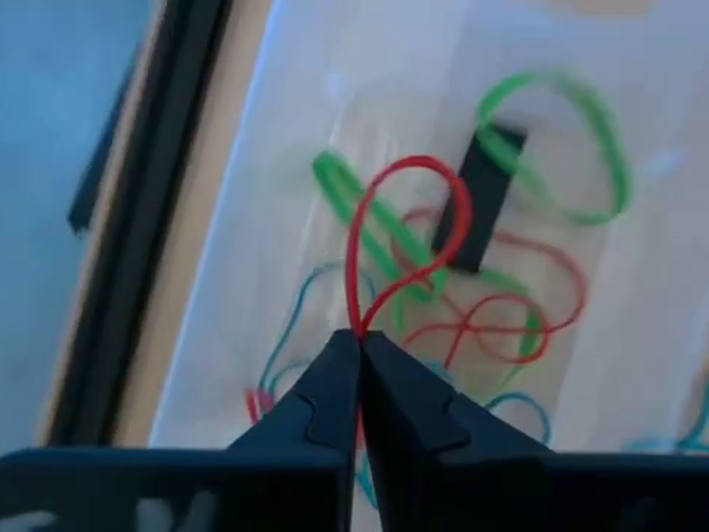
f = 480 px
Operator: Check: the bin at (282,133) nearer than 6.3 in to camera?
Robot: no
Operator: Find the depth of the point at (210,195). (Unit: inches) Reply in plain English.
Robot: The estimated depth of the point at (210,195) from the camera is 8.1 in.
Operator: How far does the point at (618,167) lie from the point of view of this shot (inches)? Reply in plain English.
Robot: Relative to the camera, the point at (618,167) sits at a depth of 7.6 in.
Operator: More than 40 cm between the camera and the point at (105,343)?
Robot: no
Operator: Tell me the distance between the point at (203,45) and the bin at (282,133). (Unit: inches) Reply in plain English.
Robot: The direct distance between the point at (203,45) and the bin at (282,133) works out to 2.1 in.
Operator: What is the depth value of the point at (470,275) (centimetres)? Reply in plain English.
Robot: The distance between the lens and the point at (470,275) is 19.4 cm.
